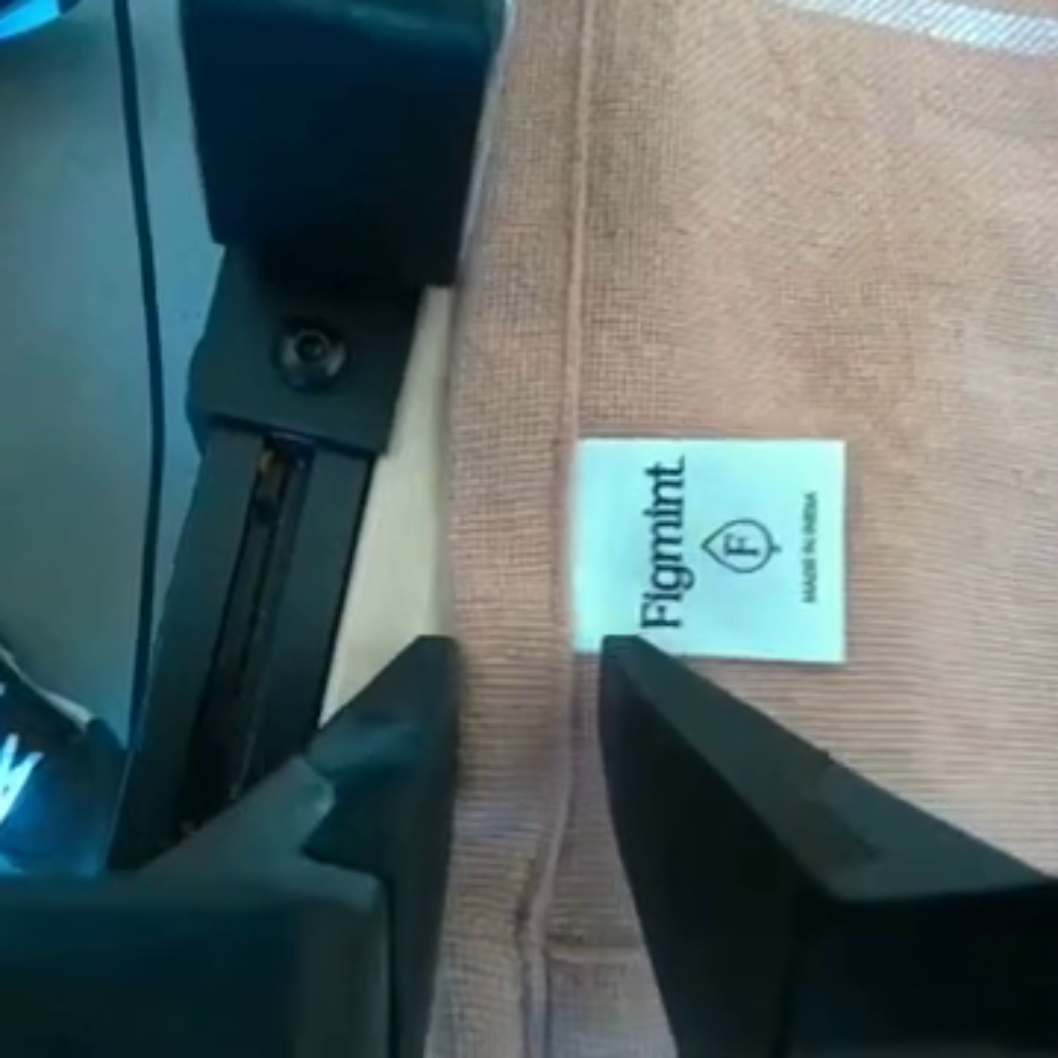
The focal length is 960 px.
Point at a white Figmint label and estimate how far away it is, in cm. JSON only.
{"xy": [703, 515], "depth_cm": 12.0}
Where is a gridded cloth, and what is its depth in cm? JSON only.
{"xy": [971, 236], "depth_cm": 13.6}
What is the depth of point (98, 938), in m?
0.034
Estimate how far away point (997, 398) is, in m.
0.130
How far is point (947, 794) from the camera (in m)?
0.116
